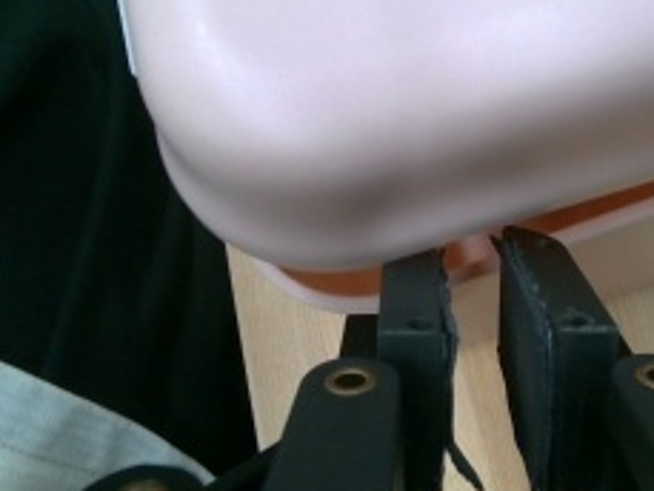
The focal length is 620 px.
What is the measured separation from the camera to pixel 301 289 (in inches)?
4.02

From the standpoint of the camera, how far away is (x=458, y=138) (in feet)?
0.30

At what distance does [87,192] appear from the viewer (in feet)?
0.89

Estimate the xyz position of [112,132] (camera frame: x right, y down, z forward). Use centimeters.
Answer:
(-9.1, -4.9, 28.3)

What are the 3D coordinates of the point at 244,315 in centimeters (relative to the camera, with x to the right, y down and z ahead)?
(-3.2, 2.8, 25.7)

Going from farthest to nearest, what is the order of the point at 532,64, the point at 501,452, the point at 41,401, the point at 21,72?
1. the point at 21,72
2. the point at 41,401
3. the point at 501,452
4. the point at 532,64

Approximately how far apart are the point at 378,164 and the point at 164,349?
19.3 centimetres

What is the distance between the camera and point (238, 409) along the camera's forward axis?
0.27 meters

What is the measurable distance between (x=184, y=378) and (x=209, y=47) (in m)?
0.19

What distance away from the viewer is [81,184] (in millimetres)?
270

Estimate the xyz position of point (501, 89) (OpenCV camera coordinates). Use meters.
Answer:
(0.026, -0.023, 0.089)

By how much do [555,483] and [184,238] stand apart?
0.23 metres

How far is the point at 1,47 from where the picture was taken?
0.906 ft

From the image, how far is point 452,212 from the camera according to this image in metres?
0.09

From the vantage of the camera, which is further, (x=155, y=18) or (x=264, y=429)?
(x=264, y=429)

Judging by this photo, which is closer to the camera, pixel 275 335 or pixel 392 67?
pixel 392 67

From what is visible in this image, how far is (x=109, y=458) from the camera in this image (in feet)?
0.79

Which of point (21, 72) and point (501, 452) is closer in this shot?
point (501, 452)

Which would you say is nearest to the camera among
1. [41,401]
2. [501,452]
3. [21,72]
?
[501,452]

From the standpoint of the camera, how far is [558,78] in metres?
0.09
